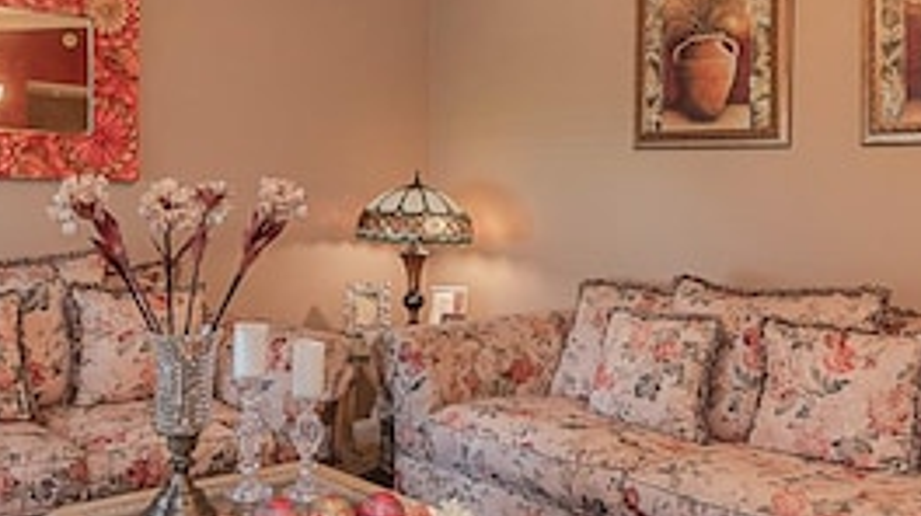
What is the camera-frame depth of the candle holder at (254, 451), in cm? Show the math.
Edge pixels: (257, 376), (250, 509)
Real span across the line of sight ≈ 32.3 cm
Apparent span = sqrt((257 - 250)^2 + (509 - 376)^2) = 133 px
Focal length ≈ 1050 px
Distance from the camera = focal length * real span / apparent span = 1050 * 32.3 / 133 = 255.0 cm
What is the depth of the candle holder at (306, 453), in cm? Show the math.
Edge pixels: (308, 399), (304, 505)
Real span across the line of sight ≈ 24.8 cm
Apparent span = sqrt((308 - 304)^2 + (505 - 399)^2) = 106 px
Distance from the camera = focal length * real span / apparent span = 1050 * 24.8 / 106 = 245.7 cm
